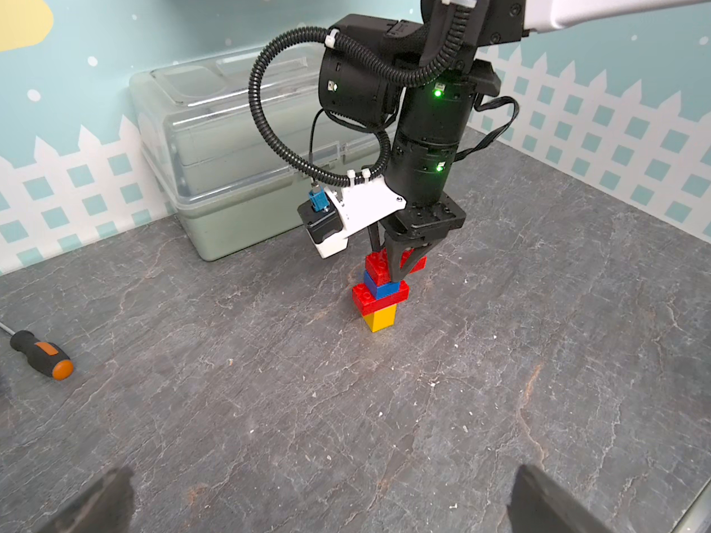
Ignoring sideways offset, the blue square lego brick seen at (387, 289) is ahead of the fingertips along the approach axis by 0.321 meters.
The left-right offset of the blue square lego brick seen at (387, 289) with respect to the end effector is 0.080 meters to the right.
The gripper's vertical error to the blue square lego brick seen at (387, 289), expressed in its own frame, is 0.120 meters down.
